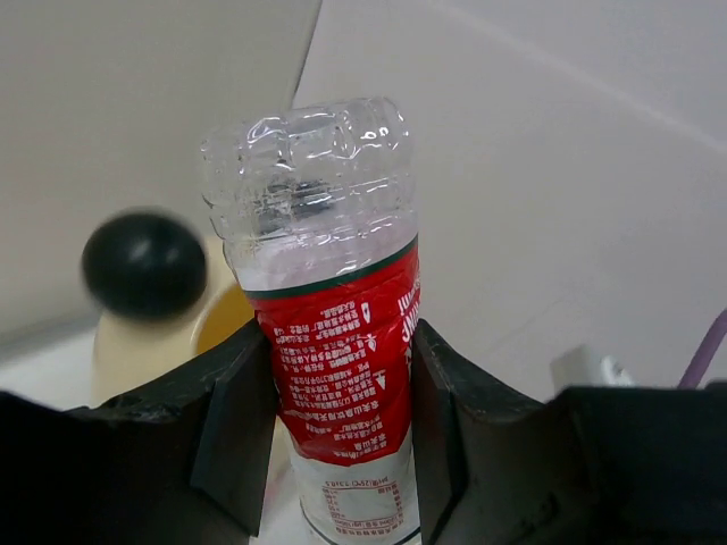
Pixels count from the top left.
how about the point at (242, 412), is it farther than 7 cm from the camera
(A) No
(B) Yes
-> B
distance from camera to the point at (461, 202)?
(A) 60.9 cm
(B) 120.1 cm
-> A
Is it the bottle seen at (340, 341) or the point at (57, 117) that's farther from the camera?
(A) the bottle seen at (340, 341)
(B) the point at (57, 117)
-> B
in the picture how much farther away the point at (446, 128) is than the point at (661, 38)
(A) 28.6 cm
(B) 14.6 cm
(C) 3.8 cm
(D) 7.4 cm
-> B
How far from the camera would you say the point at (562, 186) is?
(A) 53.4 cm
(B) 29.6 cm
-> A
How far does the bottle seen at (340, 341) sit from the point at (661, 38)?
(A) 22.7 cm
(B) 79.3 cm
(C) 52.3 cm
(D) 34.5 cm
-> C
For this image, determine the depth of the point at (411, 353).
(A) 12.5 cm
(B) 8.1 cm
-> A
